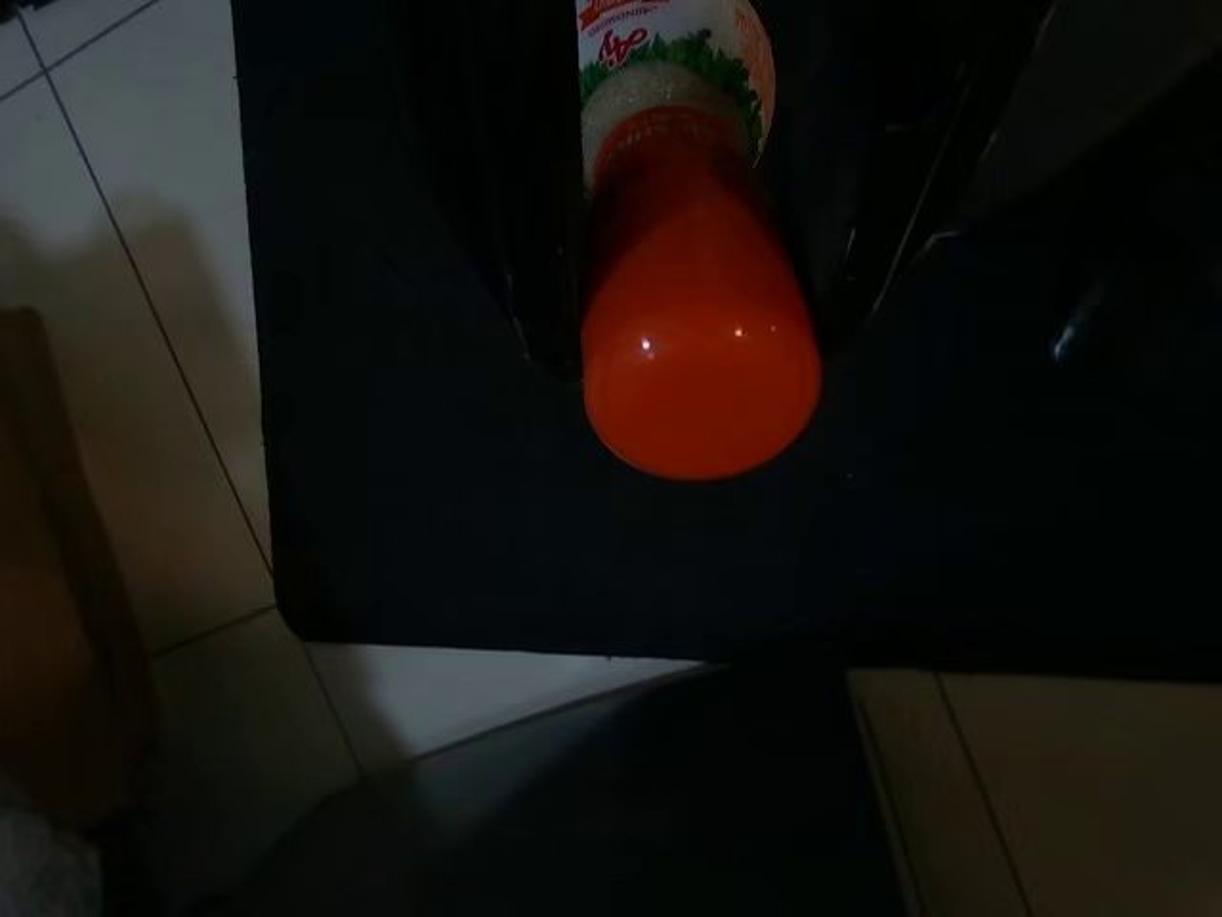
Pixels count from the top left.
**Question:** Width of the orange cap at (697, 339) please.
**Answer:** 0.021 m

